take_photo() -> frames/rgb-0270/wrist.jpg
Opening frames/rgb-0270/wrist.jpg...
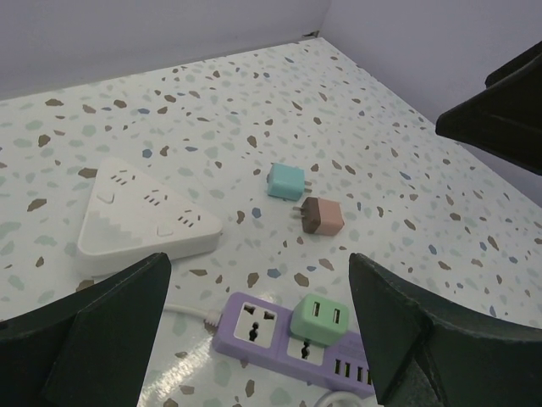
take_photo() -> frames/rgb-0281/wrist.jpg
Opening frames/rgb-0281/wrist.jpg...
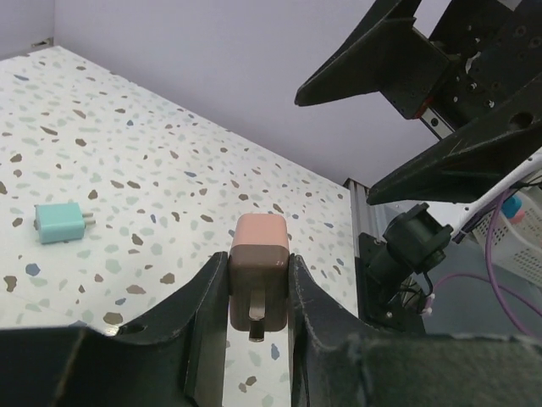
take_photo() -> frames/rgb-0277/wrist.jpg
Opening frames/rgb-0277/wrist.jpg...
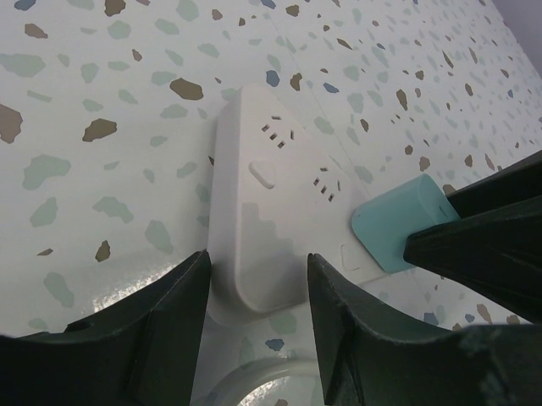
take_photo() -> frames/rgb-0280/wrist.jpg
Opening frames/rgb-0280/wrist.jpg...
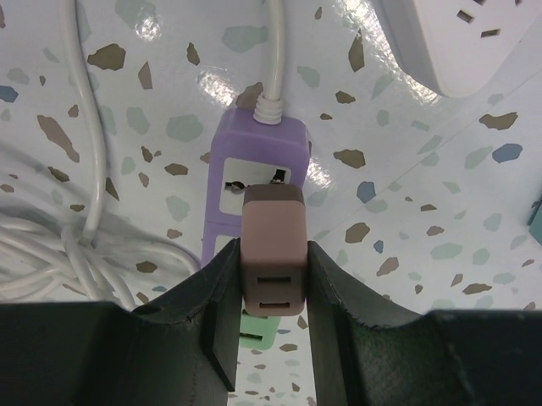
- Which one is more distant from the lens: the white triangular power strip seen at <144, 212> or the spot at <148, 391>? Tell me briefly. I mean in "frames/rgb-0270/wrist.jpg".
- I'd go with the white triangular power strip seen at <144, 212>.
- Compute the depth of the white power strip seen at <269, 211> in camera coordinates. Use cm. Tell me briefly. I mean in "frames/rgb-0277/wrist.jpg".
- It's roughly 15.9 cm from the lens.
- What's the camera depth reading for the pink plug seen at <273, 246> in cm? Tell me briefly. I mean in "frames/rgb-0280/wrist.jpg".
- The camera is 12.8 cm from the pink plug seen at <273, 246>.
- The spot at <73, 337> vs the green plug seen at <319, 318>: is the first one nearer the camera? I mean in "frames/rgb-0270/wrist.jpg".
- Yes
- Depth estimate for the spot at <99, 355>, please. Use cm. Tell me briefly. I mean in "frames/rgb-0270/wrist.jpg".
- The depth is 8.8 cm.
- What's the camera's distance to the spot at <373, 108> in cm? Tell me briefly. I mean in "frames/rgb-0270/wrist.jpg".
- About 64.5 cm from the camera.
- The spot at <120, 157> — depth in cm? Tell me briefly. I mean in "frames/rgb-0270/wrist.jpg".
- Around 39.8 cm.
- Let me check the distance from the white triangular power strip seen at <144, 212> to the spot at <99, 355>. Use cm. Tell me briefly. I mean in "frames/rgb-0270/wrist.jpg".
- They're about 24.8 cm apart.
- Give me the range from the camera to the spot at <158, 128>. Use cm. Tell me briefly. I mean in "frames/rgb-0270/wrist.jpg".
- The depth is 44.6 cm.
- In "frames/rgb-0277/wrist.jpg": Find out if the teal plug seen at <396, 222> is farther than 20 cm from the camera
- No
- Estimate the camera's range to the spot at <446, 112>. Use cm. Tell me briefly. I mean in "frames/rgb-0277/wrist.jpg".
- Depth: 35.9 cm.
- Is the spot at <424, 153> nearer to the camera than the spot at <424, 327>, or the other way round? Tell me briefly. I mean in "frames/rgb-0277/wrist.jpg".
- The spot at <424, 327> is in front.
